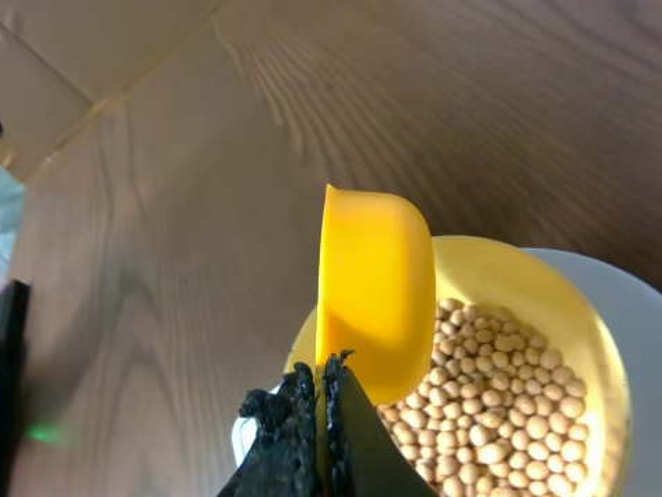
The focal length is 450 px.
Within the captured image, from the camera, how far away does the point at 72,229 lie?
0.578 metres

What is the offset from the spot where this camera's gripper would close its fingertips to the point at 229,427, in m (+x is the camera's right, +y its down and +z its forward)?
(-0.061, 0.083, 0.195)

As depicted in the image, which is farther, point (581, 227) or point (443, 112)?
point (443, 112)

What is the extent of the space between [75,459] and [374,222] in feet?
1.190

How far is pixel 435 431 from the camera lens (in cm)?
18.2

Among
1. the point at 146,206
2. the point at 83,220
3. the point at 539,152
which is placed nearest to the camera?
the point at 539,152

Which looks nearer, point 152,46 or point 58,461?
point 58,461

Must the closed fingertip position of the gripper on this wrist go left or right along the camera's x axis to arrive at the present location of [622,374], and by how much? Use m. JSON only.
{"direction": "right", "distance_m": 0.087}

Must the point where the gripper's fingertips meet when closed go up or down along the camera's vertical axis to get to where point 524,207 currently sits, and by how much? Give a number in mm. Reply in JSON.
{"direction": "up", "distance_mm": 58}

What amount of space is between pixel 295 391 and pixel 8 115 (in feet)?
2.944

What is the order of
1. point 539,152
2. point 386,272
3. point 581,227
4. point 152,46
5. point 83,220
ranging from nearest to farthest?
point 386,272, point 581,227, point 539,152, point 83,220, point 152,46

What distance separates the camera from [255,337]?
1.049ft

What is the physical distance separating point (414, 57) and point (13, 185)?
0.805 metres

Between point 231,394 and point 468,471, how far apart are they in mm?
181

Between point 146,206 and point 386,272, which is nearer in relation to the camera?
point 386,272

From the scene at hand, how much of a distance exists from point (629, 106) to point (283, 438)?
294 mm

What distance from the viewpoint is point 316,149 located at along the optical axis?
40.0 cm

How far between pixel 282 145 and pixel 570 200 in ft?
0.856

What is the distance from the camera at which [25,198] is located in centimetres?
74.7

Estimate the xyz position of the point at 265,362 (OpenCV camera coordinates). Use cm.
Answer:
(-4.5, 7.8, 30.4)

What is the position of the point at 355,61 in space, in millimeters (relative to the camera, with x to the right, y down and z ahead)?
(23, -186, 446)

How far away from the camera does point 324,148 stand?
1.297 ft

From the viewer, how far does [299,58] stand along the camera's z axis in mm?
507

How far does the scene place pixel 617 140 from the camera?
26.4 cm

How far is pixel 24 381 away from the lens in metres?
0.444

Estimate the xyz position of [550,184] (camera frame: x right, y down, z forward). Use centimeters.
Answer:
(12.9, -3.8, 27.0)

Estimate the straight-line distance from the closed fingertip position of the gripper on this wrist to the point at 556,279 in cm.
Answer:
10.1
